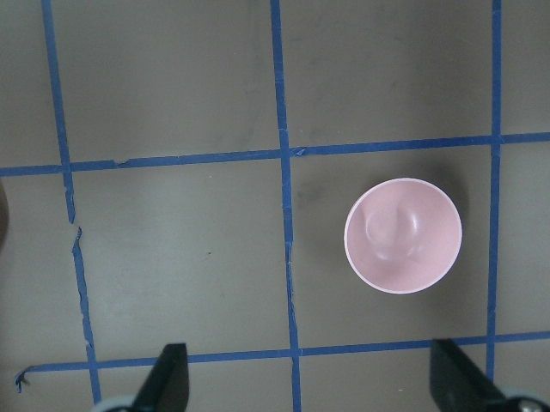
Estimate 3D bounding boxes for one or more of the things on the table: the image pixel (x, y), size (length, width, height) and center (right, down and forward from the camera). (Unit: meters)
1. pink bowl: [403, 235], [0.116, 0.107, 0.051], [0.134, 0.031, 0.430] m

